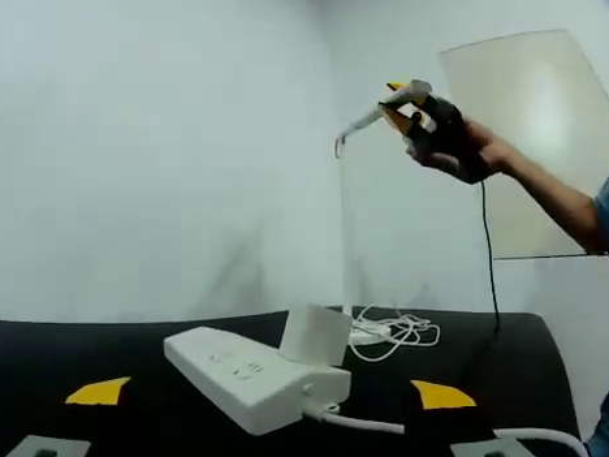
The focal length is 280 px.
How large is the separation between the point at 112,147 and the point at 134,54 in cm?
29.9

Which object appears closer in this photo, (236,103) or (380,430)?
(380,430)

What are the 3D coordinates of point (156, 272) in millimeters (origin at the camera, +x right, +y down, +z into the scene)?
(-326, 93, 544)

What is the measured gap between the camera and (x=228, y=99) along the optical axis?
734 millimetres

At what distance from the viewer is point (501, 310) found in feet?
2.06

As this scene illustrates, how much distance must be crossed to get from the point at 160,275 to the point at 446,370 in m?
0.57

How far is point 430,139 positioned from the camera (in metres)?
0.32

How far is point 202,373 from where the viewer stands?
0.19 m

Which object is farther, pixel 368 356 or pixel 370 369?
pixel 368 356

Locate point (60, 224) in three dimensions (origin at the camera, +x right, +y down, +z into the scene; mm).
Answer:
(-486, -24, 394)

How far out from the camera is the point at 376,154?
38.04 inches

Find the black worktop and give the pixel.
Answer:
(5, 354)

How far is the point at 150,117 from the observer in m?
0.56

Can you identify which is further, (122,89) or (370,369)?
(122,89)

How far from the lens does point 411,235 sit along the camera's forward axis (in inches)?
33.72

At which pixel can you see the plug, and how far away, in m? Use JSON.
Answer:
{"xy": [311, 335], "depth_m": 0.215}

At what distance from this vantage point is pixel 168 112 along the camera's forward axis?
1.961 feet

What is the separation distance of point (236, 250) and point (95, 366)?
50.8cm

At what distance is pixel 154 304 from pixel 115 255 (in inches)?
5.51

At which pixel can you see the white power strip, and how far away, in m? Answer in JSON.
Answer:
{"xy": [254, 382], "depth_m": 0.166}
